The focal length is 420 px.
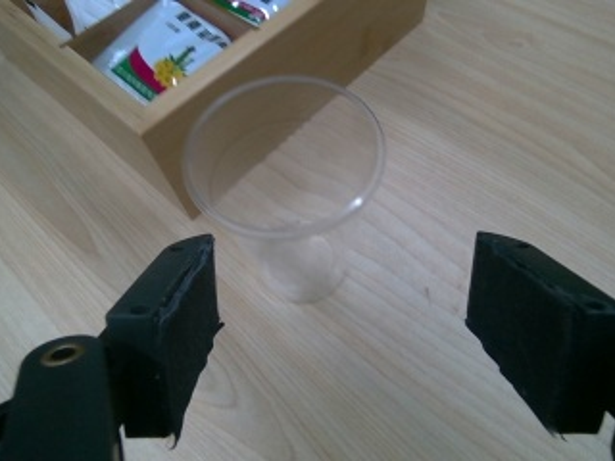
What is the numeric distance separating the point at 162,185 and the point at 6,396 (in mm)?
128

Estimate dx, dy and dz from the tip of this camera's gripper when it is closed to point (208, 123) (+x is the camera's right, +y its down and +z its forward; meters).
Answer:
(-0.044, -0.045, 0.038)

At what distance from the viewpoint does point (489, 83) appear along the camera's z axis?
279 mm

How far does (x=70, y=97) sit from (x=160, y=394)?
236mm

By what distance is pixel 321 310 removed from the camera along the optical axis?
21.2cm

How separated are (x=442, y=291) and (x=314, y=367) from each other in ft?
0.249

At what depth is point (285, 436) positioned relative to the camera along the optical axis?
7.32 inches

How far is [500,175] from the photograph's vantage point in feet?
0.800

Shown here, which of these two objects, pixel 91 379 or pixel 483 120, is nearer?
pixel 91 379

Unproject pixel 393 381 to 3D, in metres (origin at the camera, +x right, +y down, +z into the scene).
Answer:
(0.040, 0.070, 0.194)

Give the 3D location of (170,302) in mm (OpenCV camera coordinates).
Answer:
(-24, 12, 72)

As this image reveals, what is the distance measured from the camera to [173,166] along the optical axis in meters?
0.204

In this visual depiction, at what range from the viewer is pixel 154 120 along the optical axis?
181 mm

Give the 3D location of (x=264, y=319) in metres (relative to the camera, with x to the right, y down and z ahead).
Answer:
(-0.022, 0.045, 0.212)

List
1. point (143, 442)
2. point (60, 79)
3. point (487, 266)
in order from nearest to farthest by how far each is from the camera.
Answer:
point (487, 266) → point (143, 442) → point (60, 79)

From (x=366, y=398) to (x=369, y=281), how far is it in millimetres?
57

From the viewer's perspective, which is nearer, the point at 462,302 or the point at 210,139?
the point at 210,139

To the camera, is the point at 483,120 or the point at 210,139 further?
the point at 483,120

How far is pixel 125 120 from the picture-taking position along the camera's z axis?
182 mm

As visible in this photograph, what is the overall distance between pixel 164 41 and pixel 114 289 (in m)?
0.134

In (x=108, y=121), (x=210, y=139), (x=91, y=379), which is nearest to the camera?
(x=91, y=379)

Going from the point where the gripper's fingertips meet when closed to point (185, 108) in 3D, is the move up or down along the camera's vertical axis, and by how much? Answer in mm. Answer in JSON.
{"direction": "up", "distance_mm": 61}

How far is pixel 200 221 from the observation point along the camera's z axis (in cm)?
24.1

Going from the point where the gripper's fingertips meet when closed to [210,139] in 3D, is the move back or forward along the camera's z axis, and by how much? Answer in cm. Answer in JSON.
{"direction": "forward", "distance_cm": 4.0}

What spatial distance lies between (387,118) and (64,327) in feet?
0.731

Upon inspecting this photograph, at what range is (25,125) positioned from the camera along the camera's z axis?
0.939 feet

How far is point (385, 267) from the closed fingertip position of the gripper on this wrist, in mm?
114
